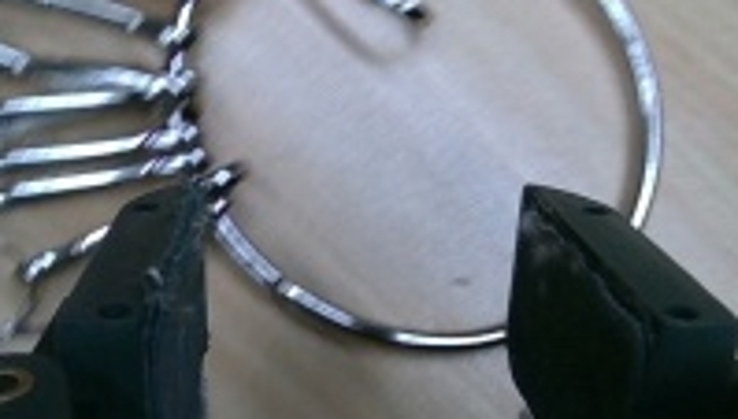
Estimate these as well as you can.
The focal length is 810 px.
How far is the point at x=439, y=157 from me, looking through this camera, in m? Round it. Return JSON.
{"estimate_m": 0.14}
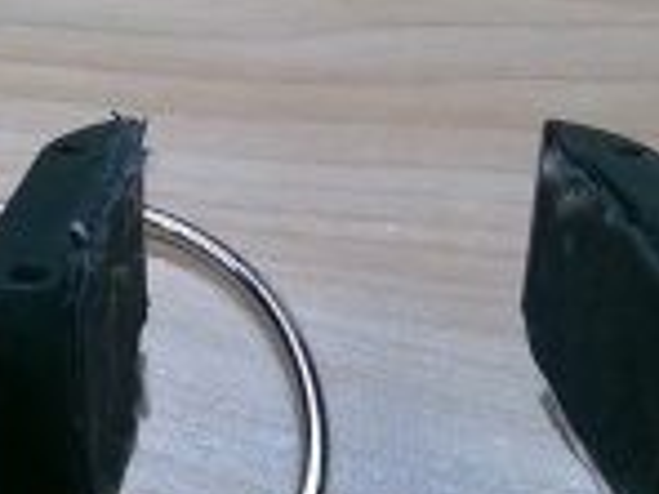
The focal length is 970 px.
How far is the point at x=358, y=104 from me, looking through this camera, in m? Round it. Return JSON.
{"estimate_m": 0.18}
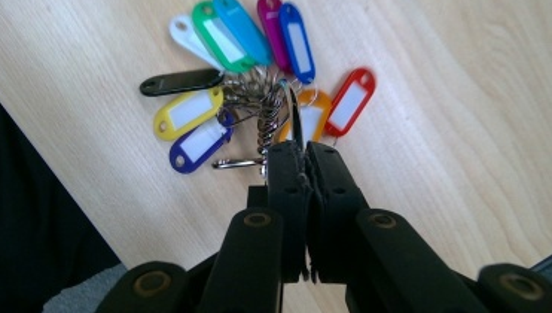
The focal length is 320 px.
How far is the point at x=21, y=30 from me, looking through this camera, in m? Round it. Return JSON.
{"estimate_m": 0.18}
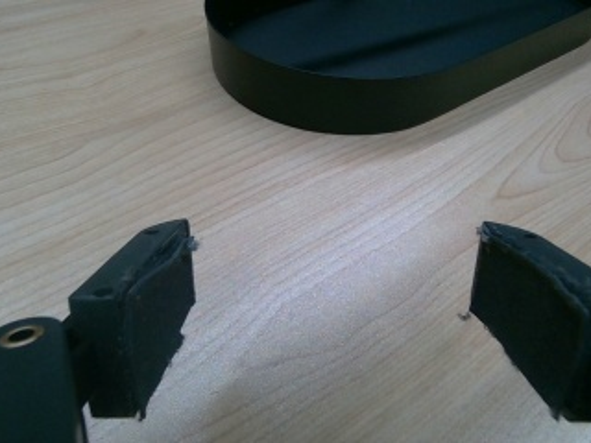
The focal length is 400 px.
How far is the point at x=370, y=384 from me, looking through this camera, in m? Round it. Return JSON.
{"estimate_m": 0.12}
